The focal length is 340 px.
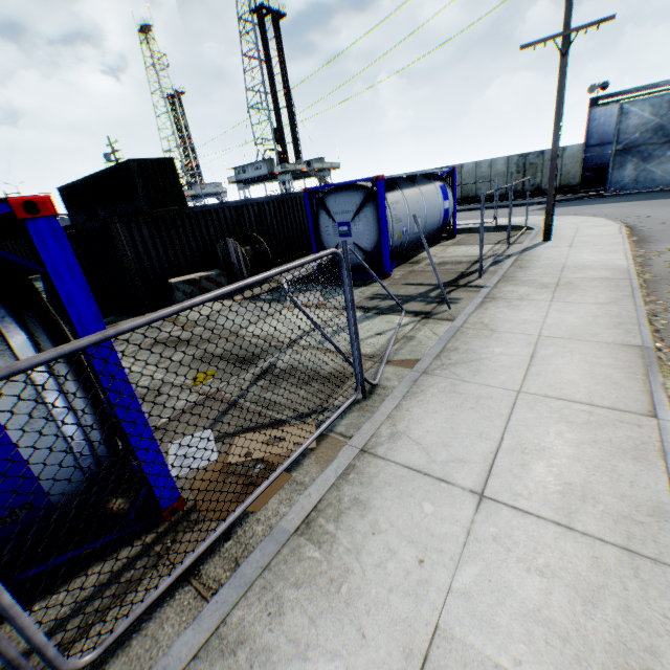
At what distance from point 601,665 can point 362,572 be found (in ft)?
4.96

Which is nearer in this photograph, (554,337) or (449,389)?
(449,389)

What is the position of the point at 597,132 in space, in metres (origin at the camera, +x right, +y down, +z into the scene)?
(18.26, -14.11, 23.33)

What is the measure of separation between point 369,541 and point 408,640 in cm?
72

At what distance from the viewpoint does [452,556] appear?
2.66 metres

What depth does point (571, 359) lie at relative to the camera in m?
4.97

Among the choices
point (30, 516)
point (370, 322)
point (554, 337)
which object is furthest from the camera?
point (370, 322)

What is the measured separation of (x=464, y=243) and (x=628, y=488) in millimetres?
12675

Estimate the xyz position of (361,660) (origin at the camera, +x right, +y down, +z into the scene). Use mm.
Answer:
(172, 2088, 2152)

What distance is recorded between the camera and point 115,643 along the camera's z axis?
8.00ft

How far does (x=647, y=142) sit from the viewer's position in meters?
22.2

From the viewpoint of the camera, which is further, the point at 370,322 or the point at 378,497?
the point at 370,322

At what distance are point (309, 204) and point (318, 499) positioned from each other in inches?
400

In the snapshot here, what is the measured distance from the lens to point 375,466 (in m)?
3.62

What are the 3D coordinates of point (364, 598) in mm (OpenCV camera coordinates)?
(220, 1943, 2473)

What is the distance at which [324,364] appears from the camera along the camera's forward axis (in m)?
5.93

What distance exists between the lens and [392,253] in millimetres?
11258

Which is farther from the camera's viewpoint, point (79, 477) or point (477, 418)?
point (477, 418)

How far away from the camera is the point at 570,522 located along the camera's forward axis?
9.07 ft

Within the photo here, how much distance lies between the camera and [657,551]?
2482 millimetres

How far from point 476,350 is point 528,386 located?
4.01ft

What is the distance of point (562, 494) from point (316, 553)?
2.24 meters

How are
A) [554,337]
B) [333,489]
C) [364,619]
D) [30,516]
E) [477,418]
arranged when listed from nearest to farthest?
[364,619], [30,516], [333,489], [477,418], [554,337]
